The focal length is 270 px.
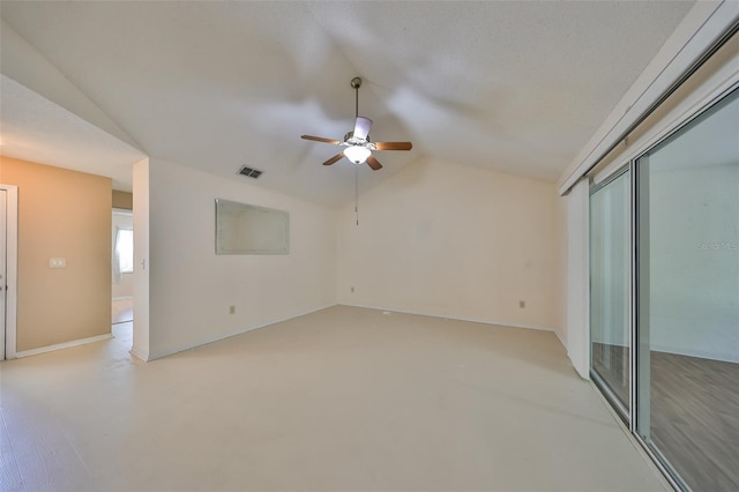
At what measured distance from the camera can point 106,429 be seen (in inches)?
69.9

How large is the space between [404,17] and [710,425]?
3135 millimetres

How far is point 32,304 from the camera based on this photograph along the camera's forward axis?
3.07 m

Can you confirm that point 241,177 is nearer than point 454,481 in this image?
No

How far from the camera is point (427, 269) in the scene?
495cm

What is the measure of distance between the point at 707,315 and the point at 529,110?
2.08m

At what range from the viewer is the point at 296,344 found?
342 cm

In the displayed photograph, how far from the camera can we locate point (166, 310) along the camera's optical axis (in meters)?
3.06

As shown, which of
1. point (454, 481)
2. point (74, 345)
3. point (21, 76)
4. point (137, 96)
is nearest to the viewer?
point (454, 481)

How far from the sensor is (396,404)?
2084mm

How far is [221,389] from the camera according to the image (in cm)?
228

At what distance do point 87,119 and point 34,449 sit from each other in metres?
2.33

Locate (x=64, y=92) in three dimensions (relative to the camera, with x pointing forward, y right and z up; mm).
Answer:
(1969, -2240, 1122)

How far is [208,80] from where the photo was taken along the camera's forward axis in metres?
2.26

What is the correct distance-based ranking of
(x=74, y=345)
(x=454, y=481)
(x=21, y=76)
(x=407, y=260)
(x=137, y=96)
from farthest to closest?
(x=407, y=260) > (x=74, y=345) > (x=137, y=96) > (x=21, y=76) > (x=454, y=481)

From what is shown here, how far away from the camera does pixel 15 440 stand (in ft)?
5.46

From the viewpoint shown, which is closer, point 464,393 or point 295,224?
point 464,393

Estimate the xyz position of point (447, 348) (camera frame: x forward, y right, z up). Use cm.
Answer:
(330, 96, -126)

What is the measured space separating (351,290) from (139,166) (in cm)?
397

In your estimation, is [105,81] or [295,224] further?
[295,224]

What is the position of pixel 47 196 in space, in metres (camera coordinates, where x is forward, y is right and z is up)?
(3.16, -3.79, 0.58)

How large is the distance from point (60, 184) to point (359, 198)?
4233mm

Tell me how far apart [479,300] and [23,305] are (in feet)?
19.4
